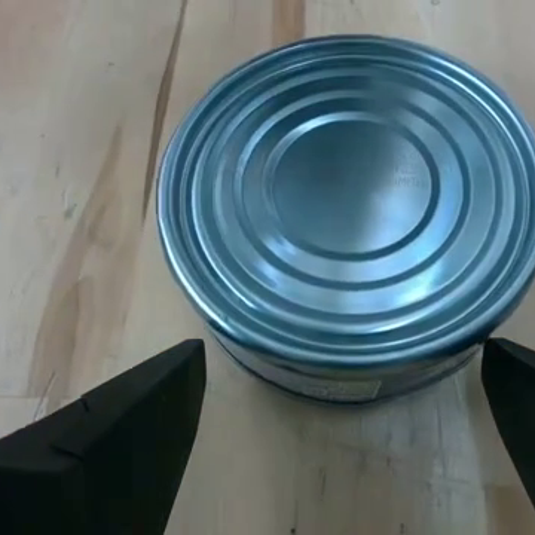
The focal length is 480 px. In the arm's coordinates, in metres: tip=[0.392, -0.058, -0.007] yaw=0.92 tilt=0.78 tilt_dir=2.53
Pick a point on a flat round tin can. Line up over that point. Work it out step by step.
Flat round tin can: at (354, 223)
Where the gripper would land: (347, 355)
Offset right in the image ~ 0.000 m
Offset up in the image ~ 0.019 m
Image right, in the arm's axes = (cos(yaw), sin(yaw)) = (cos(0.92), sin(0.92)) = (0.606, 0.796)
Image up, in the arm's axes = (-sin(yaw), cos(yaw)) = (-0.796, 0.606)
Move = offset right * image right + offset up * image up = 0.000 * (0.606, 0.796) + 0.019 * (-0.796, 0.606) = (-0.015, 0.012) m
New position = tip + move = (0.392, -0.058) + (-0.015, 0.012) = (0.377, -0.046) m
Length of the move = sqrt((-0.015)**2 + 0.012**2) = 0.019 m
Lined up already (within 0.02 m)? 0.019 < 0.02, so yes
